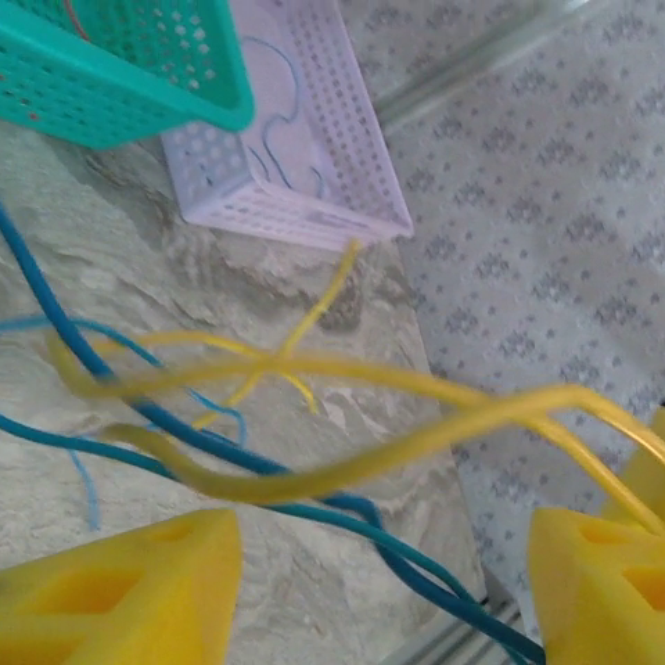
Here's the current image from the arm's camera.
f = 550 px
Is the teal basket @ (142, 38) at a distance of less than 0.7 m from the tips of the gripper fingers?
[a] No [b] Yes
b
